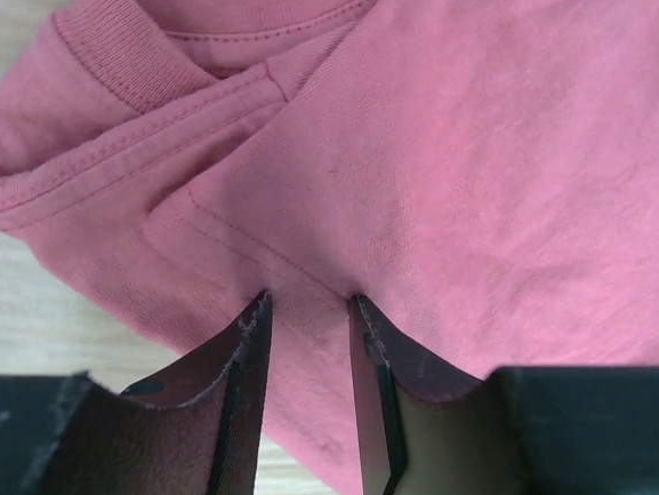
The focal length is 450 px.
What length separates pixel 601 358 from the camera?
0.19m

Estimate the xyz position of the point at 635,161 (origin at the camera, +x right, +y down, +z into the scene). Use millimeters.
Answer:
(111, -31, 163)

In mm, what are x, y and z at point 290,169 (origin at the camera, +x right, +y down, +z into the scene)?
(-12, -23, 135)

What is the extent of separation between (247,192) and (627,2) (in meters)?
0.14

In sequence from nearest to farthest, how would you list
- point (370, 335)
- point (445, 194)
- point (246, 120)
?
point (370, 335)
point (246, 120)
point (445, 194)

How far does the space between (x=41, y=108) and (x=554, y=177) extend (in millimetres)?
160

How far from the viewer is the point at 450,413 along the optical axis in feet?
0.15

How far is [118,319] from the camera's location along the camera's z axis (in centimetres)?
14.0

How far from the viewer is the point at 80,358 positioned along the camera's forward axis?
145mm

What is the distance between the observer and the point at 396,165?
14.3cm

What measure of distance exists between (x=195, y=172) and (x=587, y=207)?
0.14m

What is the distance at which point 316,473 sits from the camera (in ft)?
0.59

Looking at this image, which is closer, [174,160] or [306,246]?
[174,160]

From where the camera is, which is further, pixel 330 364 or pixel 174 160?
pixel 330 364

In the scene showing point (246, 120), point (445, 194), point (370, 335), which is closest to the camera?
point (370, 335)

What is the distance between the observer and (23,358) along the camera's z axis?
0.462 feet

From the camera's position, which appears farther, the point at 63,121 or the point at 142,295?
the point at 142,295

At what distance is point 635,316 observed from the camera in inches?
7.36

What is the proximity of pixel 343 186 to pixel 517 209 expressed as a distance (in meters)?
0.06

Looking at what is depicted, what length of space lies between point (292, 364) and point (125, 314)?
0.06 m

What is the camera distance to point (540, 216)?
16.1 cm

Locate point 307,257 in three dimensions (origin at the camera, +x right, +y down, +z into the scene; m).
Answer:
(-0.007, 0.003, 0.148)

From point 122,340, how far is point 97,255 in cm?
3.2
